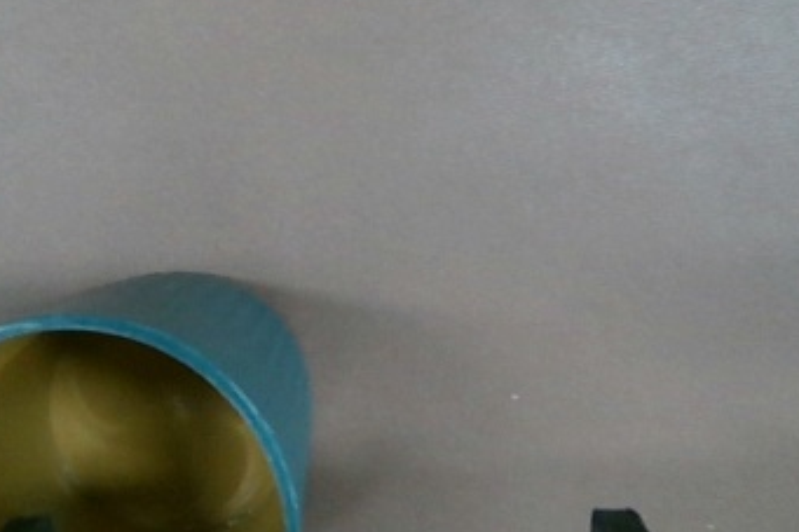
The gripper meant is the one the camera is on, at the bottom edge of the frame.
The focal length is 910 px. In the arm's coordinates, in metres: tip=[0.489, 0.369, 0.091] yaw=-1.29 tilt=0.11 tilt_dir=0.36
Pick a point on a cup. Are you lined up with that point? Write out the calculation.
Cup: pixel (137, 415)
Spot straight below the gripper: (346, 411)
Error right in the image ~ -0.058 m
Error up in the image ~ -0.001 m
Image right, in the arm's axes = (cos(yaw), sin(yaw)) = (cos(-1.29), sin(-1.29)) = (0.277, -0.961)
Image up, in the arm's axes = (-sin(yaw), cos(yaw)) = (0.961, 0.277)
Move = error right * image right + error up * image up = -0.058 * (0.277, -0.961) + (-0.001) * (0.961, 0.277) = (-0.017, 0.055) m
Goal = tip + move = (0.489, 0.369) + (-0.017, 0.055) = (0.472, 0.424) m
Distance to move = sqrt((-0.017)**2 + 0.055**2) = 0.058 m
Lined up (within 0.02 m)? 0.058 >= 0.02, so no
